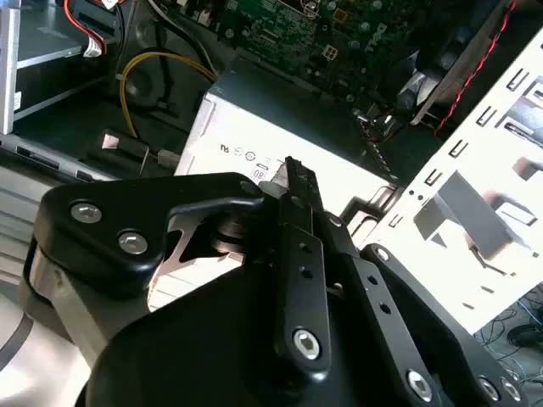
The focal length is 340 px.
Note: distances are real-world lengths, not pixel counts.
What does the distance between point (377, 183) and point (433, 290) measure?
0.346 m

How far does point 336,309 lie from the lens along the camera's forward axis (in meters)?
0.090

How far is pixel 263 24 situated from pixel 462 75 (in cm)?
18.7

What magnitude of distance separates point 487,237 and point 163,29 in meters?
0.347

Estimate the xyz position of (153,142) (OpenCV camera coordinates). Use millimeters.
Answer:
(-116, -58, 330)

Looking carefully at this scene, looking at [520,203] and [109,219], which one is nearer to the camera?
[109,219]

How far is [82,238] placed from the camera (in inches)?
2.75

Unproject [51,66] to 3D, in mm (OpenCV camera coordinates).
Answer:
(-156, -95, 236)

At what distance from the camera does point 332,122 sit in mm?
282

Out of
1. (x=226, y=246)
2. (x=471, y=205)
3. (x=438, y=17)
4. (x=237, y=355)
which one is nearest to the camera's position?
(x=237, y=355)

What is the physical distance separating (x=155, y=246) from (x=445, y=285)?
20.04 inches

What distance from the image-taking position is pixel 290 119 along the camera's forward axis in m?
0.231

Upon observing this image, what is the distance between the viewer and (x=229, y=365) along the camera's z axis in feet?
0.208

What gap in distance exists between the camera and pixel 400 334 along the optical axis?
78 millimetres

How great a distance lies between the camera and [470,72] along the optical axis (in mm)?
182

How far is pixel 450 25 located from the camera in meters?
0.209

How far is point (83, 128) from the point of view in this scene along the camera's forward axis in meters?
0.269

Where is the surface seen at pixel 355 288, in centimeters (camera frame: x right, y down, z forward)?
(2.3, 2.4, 9.1)

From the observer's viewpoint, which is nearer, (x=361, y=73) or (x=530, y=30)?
(x=530, y=30)

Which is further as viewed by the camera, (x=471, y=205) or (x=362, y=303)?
(x=471, y=205)

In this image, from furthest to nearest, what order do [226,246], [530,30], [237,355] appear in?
[530,30] → [226,246] → [237,355]

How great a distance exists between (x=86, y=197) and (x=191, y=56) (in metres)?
0.280

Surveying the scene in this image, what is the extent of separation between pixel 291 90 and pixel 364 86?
7.4 centimetres
